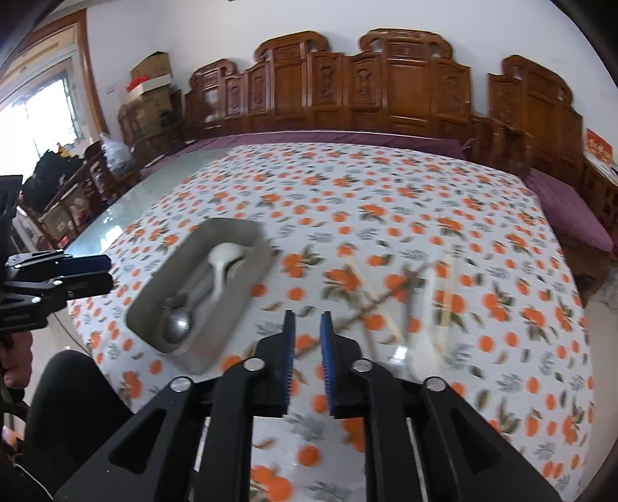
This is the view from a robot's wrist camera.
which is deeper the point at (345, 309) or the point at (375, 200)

the point at (375, 200)

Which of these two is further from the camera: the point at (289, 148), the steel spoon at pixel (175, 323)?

the point at (289, 148)

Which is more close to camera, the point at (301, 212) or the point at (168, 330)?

the point at (168, 330)

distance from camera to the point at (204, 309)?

28.3 cm

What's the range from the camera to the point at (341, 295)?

28.0 cm

